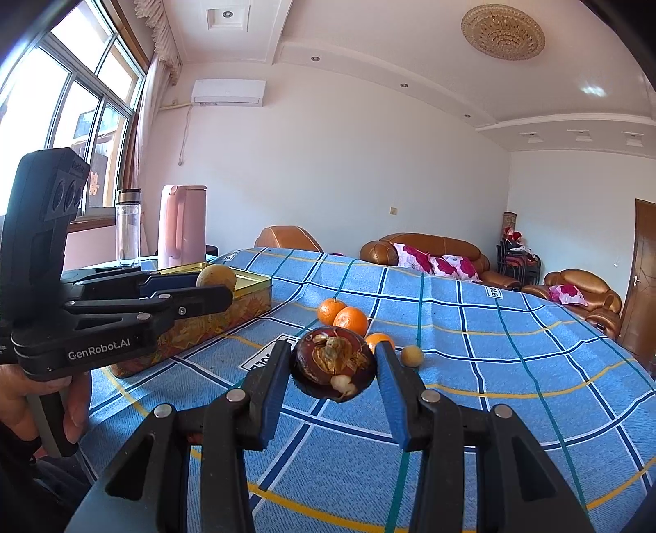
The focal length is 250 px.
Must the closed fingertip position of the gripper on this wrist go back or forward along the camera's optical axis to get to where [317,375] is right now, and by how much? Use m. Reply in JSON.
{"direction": "back", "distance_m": 0.025}

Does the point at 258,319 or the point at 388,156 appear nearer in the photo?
the point at 258,319

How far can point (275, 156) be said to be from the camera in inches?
94.98

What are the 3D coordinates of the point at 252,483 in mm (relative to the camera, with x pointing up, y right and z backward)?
(-123, -48, -112)

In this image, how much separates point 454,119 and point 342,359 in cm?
423.2

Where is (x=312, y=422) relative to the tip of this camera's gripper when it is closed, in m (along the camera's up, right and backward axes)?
(-0.073, -0.015, -0.047)

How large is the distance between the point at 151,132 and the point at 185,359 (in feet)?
9.741

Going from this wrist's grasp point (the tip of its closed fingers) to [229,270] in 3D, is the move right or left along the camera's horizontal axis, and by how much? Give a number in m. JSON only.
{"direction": "left", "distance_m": 0.072}

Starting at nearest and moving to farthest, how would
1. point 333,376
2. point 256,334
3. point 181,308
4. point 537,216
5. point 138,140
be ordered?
point 333,376, point 181,308, point 256,334, point 138,140, point 537,216

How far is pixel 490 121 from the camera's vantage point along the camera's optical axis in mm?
2735

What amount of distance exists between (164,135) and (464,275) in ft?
12.266

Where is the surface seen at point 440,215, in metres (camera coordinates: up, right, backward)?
(0.944, 1.542, -3.207)

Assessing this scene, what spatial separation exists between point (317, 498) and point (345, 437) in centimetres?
5.9

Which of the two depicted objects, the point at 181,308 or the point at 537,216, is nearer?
the point at 181,308

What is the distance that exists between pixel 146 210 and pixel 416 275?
2791 mm

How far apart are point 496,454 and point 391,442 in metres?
0.132

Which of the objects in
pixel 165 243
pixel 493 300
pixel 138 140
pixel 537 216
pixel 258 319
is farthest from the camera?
pixel 537 216

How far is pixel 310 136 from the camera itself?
246.0cm

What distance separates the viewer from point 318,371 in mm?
105

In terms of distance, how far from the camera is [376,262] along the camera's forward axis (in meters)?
2.672

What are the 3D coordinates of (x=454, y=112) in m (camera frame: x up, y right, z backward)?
(2.543, 1.856, -2.796)

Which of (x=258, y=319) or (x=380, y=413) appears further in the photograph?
(x=258, y=319)

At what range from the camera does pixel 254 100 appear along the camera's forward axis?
6.734 ft

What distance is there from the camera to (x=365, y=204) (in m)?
2.861

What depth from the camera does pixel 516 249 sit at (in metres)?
3.082

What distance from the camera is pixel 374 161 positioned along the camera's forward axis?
108.52 inches

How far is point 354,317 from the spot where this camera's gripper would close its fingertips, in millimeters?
184
